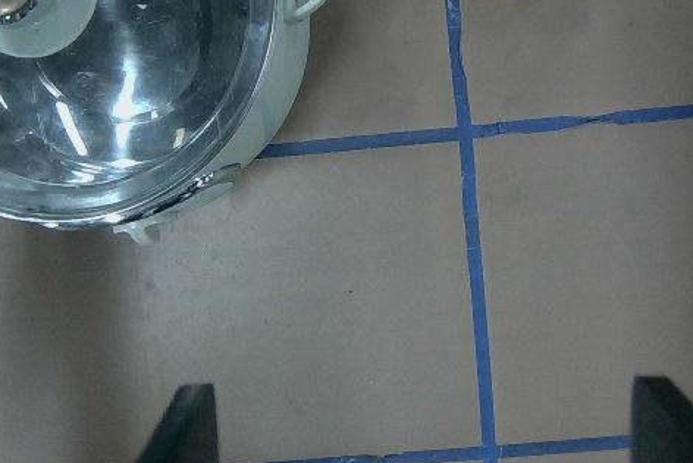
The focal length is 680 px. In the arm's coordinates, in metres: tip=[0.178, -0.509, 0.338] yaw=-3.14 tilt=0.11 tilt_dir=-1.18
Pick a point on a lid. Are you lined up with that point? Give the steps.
Lid: at (74, 83)
Where the gripper would land: (406, 233)
Error right in the image ≈ -0.211 m
Error up in the image ≈ 0.105 m
Image right, in the arm's axes = (cos(yaw), sin(yaw)) = (cos(-3.14), sin(-3.14)) = (-1.000, -0.002)
Image up, in the arm's axes = (-sin(yaw), cos(yaw)) = (0.002, -1.000)
Move = error right × image right + error up × image up = -0.211 × (-1.000, -0.002) + 0.105 × (0.002, -1.000) = (0.211, -0.105) m
New position = tip + move = (0.178, -0.509) + (0.211, -0.105) = (0.389, -0.614) m
Length of the move = √(0.211² + (-0.105)²) = 0.236 m
Lined up (within 0.02 m)? 0.236 ≥ 0.02, so no
